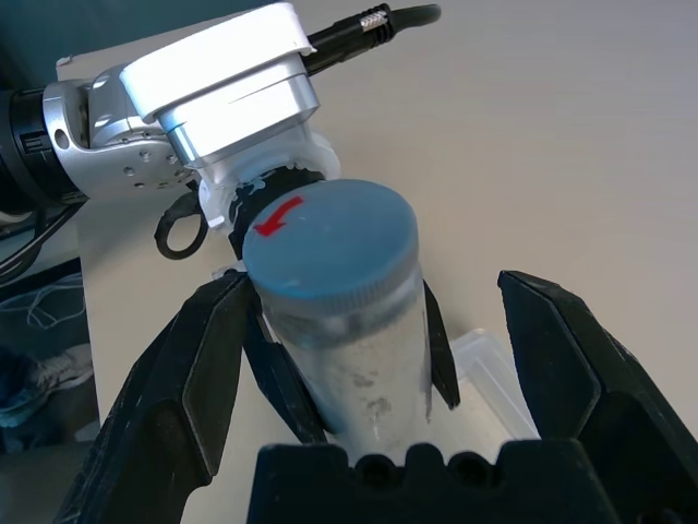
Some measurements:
**Question:** What's the depth of the capped bottle near (371,329) in this frame, in m? Round it.
**Answer:** Around 0.12 m.

**Question:** Out of pixel (304,297) and pixel (665,348), which is closer in?
**Answer:** Pixel (304,297).

**Question:** I need to know: is pixel (670,69) nearer the camera than pixel (672,288) is? (Y/N)
**Answer:** N.

**Question:** Give me the direct distance from pixel (531,183) to the capped bottle near (371,329). [m] Round it.
**Answer:** Around 0.30 m.

